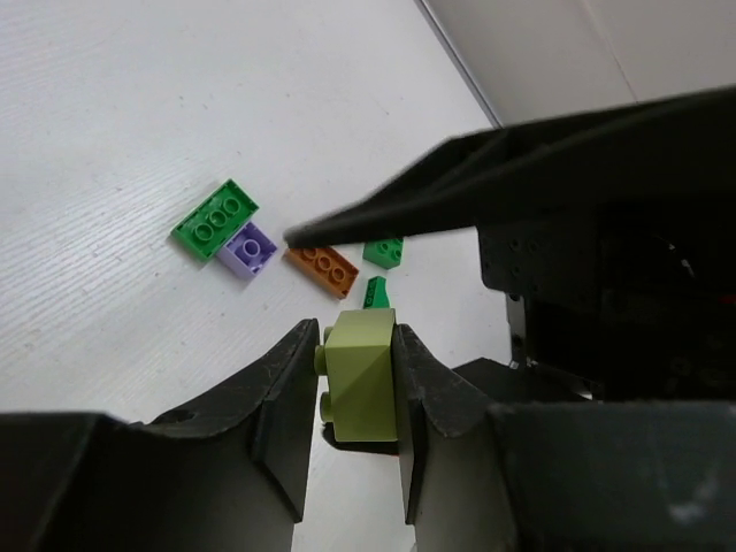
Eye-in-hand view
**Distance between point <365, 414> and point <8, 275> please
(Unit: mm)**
249 millimeters

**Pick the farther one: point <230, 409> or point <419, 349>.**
point <419, 349>

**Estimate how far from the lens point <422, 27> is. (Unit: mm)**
582 millimeters

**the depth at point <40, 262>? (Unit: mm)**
270 millimeters

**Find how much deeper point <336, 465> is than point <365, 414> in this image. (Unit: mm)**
226 millimeters

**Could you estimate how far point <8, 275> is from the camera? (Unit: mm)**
259 millimeters

